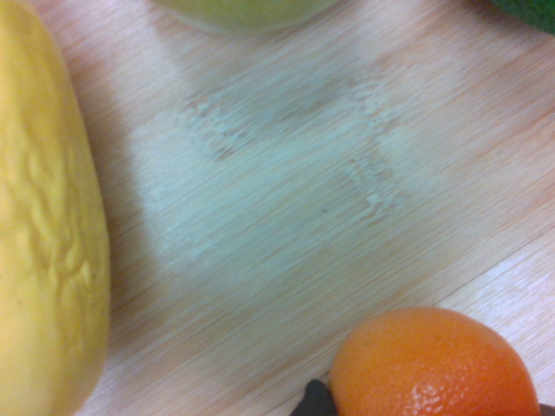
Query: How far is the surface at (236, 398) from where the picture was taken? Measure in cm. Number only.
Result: 12.3
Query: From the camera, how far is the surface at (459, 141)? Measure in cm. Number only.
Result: 12.4
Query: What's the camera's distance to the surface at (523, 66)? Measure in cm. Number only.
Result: 12.4
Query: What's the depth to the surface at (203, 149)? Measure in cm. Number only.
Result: 11.9
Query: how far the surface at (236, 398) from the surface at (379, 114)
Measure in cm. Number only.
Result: 7.4
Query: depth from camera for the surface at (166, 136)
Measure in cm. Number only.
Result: 11.8
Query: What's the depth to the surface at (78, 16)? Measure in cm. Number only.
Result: 11.5
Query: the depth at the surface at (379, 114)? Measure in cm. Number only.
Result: 12.2
